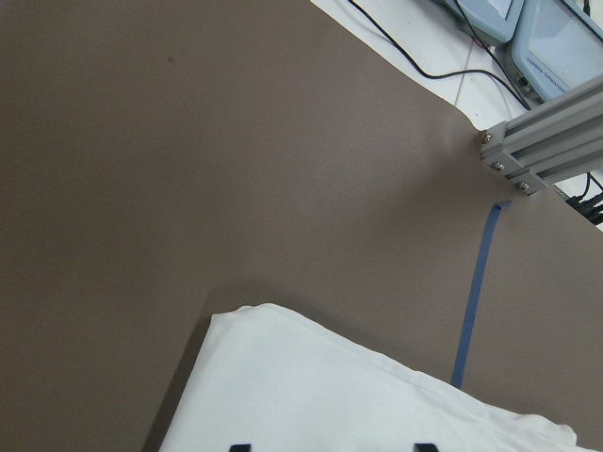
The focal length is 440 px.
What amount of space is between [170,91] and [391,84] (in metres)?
0.180

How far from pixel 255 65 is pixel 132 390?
8.51 inches

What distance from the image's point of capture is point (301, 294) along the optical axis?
276mm

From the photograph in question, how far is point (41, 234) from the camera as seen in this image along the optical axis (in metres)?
0.218

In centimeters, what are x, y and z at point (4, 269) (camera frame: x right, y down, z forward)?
(-14.1, 2.0, 20.7)

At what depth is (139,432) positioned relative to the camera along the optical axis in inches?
8.54

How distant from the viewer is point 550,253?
0.398m

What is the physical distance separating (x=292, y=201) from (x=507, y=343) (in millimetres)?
209

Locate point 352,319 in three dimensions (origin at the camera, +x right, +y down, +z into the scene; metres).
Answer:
(0.033, 0.060, 0.288)

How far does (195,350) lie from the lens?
0.784 feet

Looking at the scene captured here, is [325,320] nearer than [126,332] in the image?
No

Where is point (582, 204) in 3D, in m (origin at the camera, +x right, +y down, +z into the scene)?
(0.345, -0.029, 0.537)

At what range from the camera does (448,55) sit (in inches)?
22.34

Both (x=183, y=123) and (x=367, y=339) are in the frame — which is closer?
(x=183, y=123)

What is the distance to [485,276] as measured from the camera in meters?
0.353

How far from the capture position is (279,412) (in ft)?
0.822

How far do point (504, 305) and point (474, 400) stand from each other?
83 mm

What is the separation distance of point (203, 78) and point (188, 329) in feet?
0.511

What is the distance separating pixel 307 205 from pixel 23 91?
17.3cm

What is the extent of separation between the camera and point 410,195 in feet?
1.105

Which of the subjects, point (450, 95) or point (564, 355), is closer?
point (564, 355)

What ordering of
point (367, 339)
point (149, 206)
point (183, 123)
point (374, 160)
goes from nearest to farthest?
point (149, 206)
point (183, 123)
point (367, 339)
point (374, 160)

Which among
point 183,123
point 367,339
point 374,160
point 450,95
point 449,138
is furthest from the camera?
point 450,95
